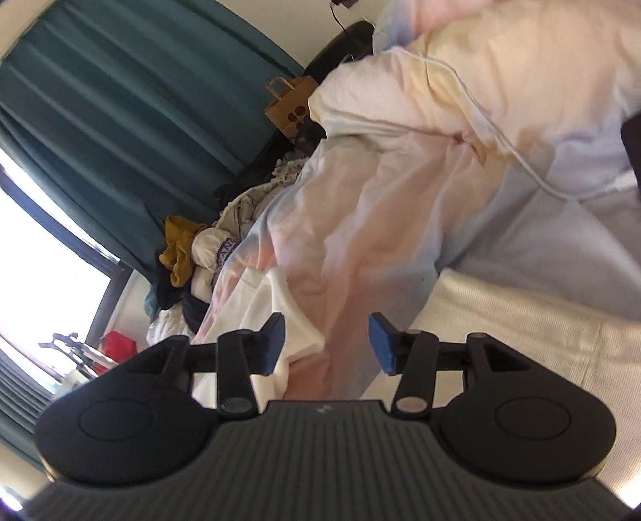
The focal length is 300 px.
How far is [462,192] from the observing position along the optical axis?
0.703 feet

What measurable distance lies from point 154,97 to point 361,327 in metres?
1.548

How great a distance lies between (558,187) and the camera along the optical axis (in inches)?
6.67

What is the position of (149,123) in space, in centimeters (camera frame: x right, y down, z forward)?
(-88.7, -63.2, 121.0)

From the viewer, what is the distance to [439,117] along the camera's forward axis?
29.4 centimetres

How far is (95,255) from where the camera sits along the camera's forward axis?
4.234 ft

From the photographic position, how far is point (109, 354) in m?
1.091

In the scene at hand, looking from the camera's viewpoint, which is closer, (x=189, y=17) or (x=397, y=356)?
(x=397, y=356)

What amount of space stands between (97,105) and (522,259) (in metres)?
1.732

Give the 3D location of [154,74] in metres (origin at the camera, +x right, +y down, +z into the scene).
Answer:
(-0.906, -0.924, 1.182)

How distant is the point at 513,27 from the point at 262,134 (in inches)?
58.23

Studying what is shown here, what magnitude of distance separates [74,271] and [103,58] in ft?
3.932

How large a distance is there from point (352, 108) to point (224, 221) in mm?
694

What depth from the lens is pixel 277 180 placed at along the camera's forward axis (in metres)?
1.171

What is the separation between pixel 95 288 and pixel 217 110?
1.207 metres

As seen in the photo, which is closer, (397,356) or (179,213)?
(397,356)

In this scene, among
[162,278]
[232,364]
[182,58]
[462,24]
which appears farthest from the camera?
[182,58]

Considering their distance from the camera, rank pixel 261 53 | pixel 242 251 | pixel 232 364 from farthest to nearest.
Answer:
pixel 261 53
pixel 242 251
pixel 232 364

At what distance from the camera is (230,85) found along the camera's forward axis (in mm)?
1382

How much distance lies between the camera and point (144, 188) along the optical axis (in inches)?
47.95

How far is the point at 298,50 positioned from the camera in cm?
141.2

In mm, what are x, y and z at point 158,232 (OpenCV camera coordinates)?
(-772, -78, 1226)
